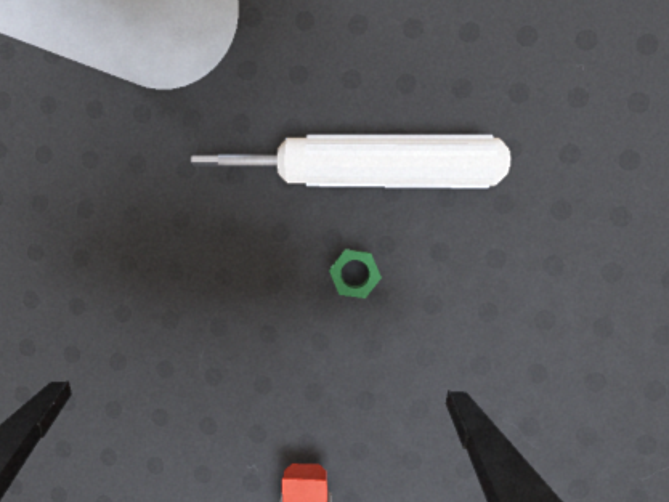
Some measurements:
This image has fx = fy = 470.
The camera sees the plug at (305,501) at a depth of 6.6 inches.
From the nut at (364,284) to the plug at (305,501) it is 3.2 inches.
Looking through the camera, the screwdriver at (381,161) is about 6.2 inches away.
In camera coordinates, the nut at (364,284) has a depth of 6.7 inches.
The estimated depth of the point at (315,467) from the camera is 7.0 inches.
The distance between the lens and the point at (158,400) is 7.1 inches.
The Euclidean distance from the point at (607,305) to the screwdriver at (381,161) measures 3.8 inches.
